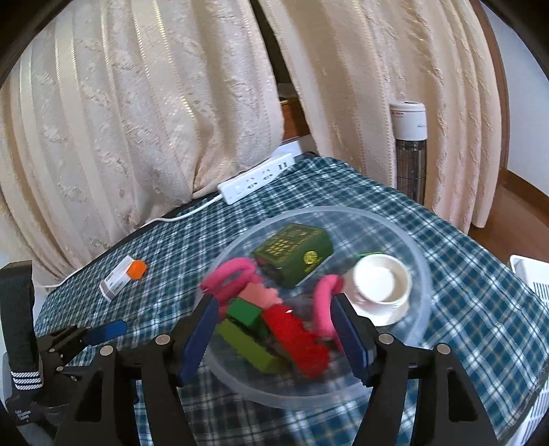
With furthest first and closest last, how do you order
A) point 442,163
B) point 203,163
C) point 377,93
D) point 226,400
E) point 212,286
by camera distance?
point 442,163 → point 203,163 → point 377,93 → point 212,286 → point 226,400

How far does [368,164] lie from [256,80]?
342 millimetres

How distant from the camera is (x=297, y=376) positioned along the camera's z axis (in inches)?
5.84

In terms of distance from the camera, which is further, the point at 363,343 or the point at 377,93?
the point at 377,93

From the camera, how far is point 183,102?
368mm

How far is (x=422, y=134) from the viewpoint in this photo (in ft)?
1.32

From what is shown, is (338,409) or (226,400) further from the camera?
(226,400)

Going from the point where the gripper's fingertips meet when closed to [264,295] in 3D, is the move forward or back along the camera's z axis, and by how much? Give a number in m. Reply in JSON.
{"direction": "forward", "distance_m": 0.056}

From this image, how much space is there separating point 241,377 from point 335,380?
3.21 inches

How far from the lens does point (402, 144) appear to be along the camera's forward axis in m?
0.44

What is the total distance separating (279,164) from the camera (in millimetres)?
460

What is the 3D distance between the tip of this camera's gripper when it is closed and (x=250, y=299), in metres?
0.06

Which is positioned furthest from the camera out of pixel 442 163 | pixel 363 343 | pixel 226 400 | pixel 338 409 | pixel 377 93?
pixel 442 163

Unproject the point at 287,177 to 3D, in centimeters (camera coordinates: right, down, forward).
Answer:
(2.5, -14.3, 45.9)

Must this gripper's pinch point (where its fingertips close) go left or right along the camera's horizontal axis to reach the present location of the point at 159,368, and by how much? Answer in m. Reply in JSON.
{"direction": "left", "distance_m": 0.042}

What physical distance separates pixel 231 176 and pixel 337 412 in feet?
1.42

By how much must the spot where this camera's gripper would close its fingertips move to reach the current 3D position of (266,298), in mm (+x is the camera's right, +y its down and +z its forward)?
(-10, 14, 53)

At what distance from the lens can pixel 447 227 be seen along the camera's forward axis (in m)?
0.20

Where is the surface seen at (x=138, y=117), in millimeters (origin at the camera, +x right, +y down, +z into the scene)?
(-277, -250, 305)

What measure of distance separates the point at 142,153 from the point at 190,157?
4.58 inches

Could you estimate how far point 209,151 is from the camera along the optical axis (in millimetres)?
474

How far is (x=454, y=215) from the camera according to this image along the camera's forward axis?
0.86 m

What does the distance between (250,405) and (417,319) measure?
0.15m

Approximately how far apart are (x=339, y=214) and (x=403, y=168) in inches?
15.90

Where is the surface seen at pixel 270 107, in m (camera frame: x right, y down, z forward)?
(-0.012, -0.269, 0.366)

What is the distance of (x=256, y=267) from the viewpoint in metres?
0.25

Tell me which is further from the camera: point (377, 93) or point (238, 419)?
point (377, 93)
